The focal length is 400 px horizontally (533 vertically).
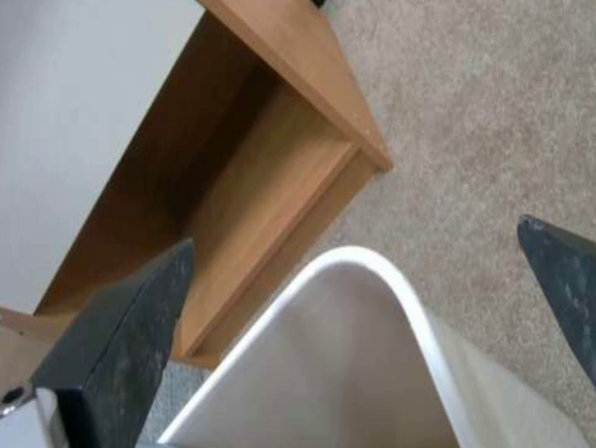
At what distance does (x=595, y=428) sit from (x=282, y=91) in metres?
0.539

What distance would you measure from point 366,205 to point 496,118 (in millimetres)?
190

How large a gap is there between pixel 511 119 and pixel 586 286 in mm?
404

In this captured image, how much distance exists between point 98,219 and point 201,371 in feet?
0.849

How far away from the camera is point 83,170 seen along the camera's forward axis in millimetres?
434

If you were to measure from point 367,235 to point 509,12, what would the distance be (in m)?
0.277

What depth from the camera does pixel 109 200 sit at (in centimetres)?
71.0

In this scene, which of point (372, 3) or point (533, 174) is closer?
point (533, 174)

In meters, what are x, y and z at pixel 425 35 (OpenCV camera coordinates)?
(0.186, -0.206, 0.558)

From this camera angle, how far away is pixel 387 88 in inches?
23.16

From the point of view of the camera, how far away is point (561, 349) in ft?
1.126

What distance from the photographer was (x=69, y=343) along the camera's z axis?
8.7cm

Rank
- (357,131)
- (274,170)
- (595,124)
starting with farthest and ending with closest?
(274,170) > (357,131) > (595,124)

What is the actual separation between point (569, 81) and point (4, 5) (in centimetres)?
52.7

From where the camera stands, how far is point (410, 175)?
1.697 ft

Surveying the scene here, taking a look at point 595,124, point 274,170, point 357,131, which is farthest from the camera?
point 274,170

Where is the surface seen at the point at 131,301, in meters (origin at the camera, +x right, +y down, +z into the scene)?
(-0.038, 0.013, 0.096)

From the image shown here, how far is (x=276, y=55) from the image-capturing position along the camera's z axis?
0.421 metres

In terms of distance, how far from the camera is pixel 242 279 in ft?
2.027

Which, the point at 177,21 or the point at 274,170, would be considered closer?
the point at 177,21

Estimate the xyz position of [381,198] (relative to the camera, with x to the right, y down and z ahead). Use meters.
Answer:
(0.117, -0.028, 0.543)

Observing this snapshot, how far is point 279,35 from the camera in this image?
0.461m

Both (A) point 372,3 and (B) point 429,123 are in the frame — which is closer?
(B) point 429,123
